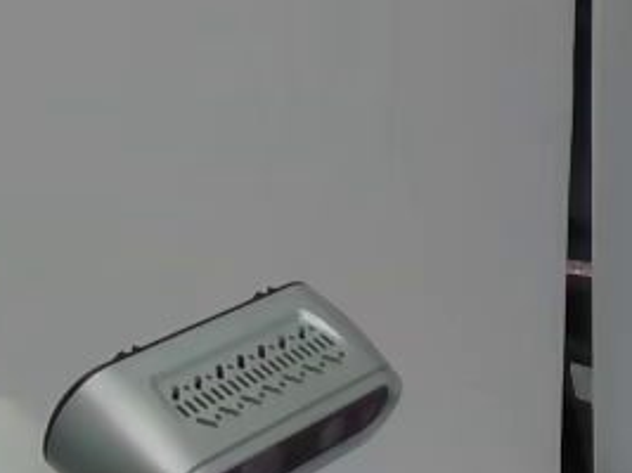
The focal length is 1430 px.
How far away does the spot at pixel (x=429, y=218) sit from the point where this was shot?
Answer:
about 899 millimetres
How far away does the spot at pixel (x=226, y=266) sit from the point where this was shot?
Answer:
about 855 millimetres
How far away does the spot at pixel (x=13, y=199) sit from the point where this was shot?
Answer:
about 803 millimetres
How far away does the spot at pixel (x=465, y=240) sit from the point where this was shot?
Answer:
about 910 millimetres
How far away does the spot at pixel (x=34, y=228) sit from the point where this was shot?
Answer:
about 810 millimetres
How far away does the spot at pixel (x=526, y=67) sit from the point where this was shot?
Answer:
about 907 millimetres
